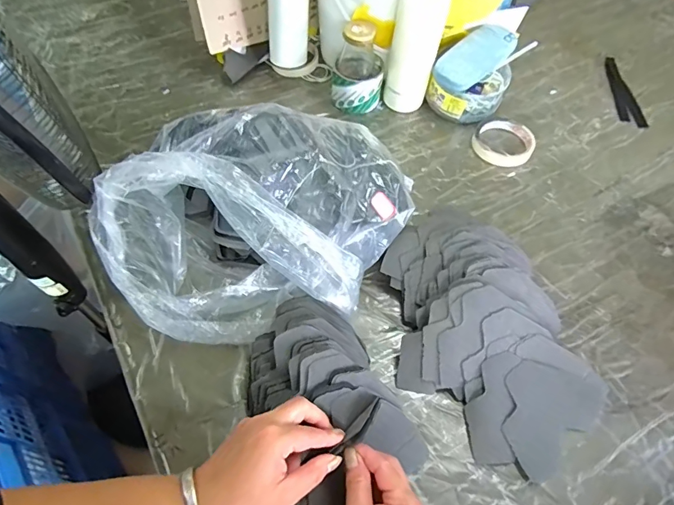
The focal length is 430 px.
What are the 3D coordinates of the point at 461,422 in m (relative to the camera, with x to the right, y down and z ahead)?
(0.132, 0.182, 0.453)

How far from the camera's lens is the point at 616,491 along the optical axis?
424 mm

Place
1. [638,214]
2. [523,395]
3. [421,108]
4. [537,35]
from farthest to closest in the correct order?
[537,35] > [421,108] > [638,214] > [523,395]

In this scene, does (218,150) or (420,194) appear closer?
(218,150)

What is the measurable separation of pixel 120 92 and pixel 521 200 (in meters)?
0.68

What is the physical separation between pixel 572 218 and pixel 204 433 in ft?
1.82

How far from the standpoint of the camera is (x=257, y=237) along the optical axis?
0.43m

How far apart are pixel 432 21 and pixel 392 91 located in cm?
11.5

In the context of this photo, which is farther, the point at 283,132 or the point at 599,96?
the point at 599,96

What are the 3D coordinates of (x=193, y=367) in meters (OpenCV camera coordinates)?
(-0.161, 0.129, 0.468)

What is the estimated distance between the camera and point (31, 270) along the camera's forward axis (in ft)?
2.14

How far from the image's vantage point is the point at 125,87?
75.0 centimetres

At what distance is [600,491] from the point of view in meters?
0.42

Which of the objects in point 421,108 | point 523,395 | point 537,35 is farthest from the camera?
point 537,35

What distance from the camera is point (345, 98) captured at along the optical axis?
0.71 metres

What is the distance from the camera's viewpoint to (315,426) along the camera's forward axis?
37.5 centimetres

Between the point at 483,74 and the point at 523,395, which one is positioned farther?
the point at 483,74

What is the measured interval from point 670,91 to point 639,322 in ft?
1.52

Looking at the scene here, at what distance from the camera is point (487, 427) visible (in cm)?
44.6

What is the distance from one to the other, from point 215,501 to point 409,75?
628 mm

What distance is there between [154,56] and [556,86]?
2.345ft

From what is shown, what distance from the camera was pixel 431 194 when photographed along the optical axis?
2.098ft

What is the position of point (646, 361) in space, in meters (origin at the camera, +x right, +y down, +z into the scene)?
(0.355, 0.127, 0.503)
